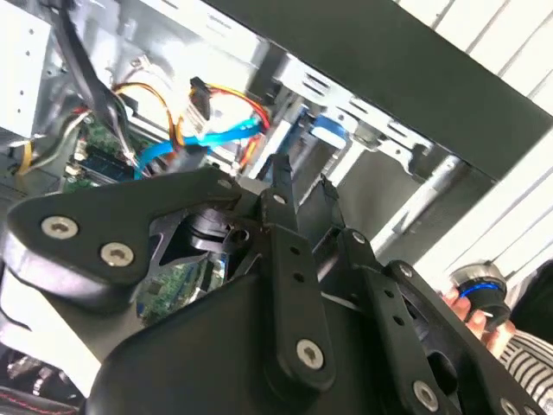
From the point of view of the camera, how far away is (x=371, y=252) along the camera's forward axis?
0.12 m

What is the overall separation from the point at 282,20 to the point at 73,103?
0.22 m

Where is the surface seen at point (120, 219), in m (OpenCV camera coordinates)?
(-0.034, 0.003, 0.076)

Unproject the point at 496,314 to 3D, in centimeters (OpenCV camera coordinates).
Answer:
(25.8, 12.6, 39.5)

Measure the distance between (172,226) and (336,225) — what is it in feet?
0.20

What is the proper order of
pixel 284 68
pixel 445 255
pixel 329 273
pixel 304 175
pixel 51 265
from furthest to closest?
pixel 445 255, pixel 304 175, pixel 284 68, pixel 329 273, pixel 51 265

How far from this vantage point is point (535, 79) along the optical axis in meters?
0.31

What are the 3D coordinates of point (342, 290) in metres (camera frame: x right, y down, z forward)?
(0.021, 0.026, 0.105)

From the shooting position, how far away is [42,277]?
0.203 ft

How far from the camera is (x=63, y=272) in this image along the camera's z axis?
0.200ft

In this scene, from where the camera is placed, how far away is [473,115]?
0.15 metres

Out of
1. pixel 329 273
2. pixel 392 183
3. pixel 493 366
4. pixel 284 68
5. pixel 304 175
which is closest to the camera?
pixel 493 366

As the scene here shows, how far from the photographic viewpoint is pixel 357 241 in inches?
4.76

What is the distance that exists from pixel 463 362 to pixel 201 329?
7.0 cm

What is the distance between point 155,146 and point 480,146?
0.18 meters

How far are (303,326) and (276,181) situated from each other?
0.07 meters

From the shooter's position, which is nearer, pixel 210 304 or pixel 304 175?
pixel 210 304

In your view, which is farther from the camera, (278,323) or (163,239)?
(163,239)

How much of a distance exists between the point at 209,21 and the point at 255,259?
0.335 ft

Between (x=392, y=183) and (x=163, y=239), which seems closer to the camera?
(x=163, y=239)

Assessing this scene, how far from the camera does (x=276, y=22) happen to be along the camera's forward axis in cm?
13.5

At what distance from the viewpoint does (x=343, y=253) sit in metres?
0.11

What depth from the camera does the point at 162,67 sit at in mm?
309
